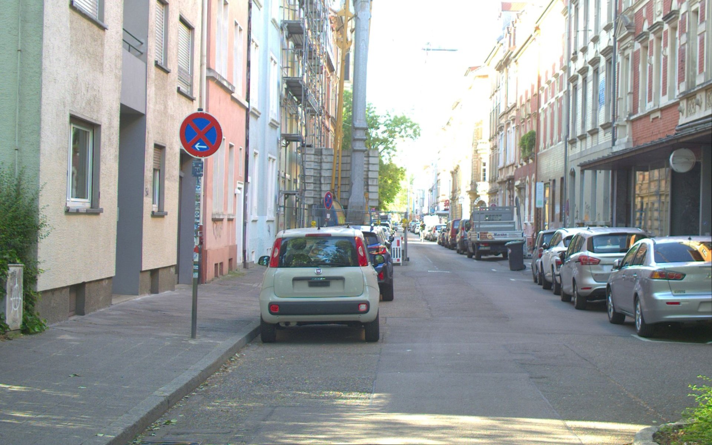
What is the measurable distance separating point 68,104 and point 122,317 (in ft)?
10.7

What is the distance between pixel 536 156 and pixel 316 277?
56.4m

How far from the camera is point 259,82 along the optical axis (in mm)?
37524

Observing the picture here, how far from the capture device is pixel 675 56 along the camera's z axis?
3605cm

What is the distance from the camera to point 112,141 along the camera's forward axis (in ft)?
63.0

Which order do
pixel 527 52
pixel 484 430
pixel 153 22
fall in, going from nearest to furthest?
pixel 484 430 < pixel 153 22 < pixel 527 52

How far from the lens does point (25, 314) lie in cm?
1494

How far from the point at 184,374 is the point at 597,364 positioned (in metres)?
5.07

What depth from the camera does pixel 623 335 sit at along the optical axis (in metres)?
18.9

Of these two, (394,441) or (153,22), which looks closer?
(394,441)

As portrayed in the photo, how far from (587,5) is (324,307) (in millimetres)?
40599

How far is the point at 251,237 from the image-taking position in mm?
37369

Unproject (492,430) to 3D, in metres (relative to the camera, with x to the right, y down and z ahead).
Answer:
(1.06, 1.60, 9.66)

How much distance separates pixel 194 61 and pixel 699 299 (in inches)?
515

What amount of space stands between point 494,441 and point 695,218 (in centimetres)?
2479

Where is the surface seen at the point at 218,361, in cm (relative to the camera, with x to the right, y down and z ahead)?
(-146, 153, 1365)

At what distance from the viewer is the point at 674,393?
12.3 m

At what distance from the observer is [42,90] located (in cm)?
1581

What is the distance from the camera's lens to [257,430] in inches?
389

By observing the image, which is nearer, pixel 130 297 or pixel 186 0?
pixel 130 297

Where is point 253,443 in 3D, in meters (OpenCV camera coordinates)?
(-0.74, 1.65, 9.39)

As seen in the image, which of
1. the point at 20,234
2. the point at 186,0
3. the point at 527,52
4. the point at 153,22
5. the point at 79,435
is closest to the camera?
the point at 79,435

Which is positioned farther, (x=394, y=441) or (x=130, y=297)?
(x=130, y=297)
